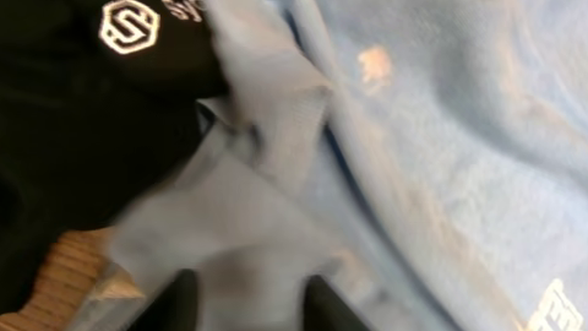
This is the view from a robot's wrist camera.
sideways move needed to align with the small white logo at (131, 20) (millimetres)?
I'd say 37 mm to the left.
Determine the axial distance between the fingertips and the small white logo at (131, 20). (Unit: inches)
2.3 in from the fingertips.
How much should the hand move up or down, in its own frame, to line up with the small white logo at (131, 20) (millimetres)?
The gripper should go 54 mm up.
